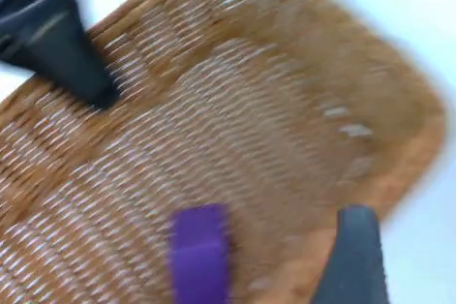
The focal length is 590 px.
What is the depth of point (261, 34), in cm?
51.2
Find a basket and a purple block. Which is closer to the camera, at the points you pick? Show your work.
Basket: pixel (264, 105), depth ≈ 50.2 cm
Purple block: pixel (200, 274), depth ≈ 40.2 cm
Comparison: 40.2 < 50.2
Closer to the camera: purple block
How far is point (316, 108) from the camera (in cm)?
49.8
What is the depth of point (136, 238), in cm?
45.3
